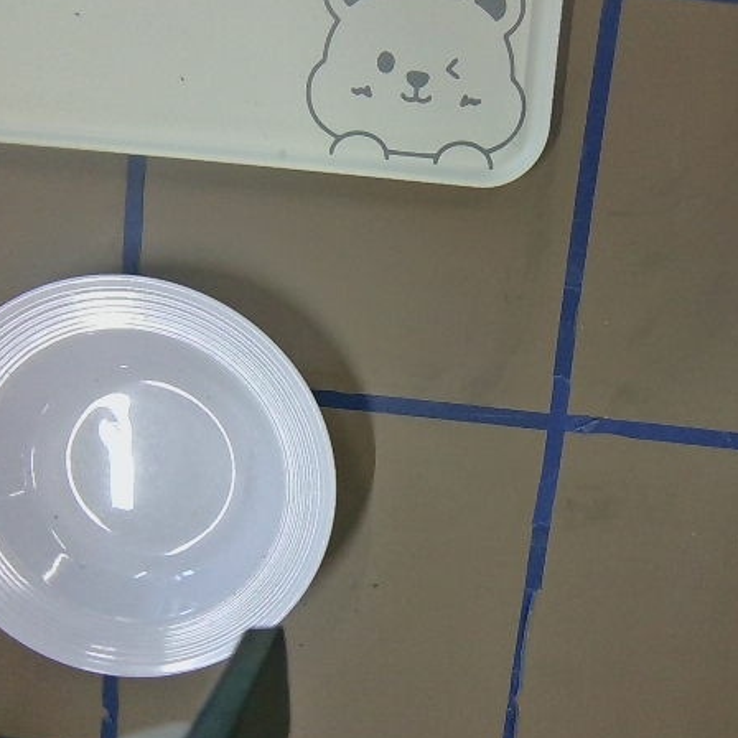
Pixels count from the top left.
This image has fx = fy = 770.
Prompt: How far must the arm move sideways so the gripper is aligned with the plate at (130,462)? Report lengths in inches. Spell it out.
Response: Eight inches left

Prompt: Would the plate at (130,462) remain out ahead of the end effector after it moves 6 inches forward?
Response: Yes

